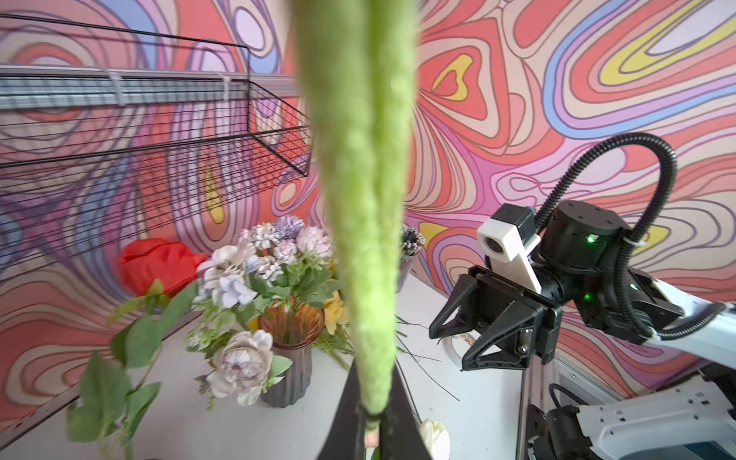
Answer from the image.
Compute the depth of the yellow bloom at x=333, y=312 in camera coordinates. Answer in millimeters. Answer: 555
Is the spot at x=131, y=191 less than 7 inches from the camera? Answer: nope
